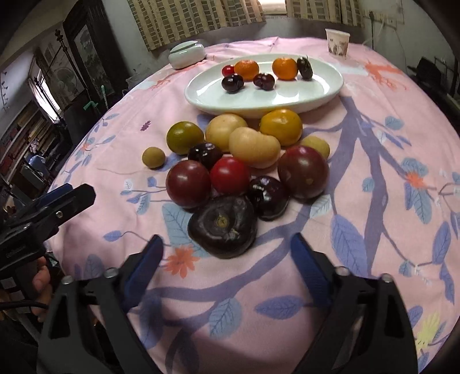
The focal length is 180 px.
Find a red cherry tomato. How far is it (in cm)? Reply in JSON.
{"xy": [230, 177], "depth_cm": 13.6}
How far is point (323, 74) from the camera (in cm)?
22.4
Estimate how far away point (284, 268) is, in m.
0.10
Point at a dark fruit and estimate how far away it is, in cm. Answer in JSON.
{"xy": [222, 226], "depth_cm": 11.4}
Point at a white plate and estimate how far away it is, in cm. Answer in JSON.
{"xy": [297, 95], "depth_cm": 21.6}
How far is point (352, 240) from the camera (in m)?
0.10
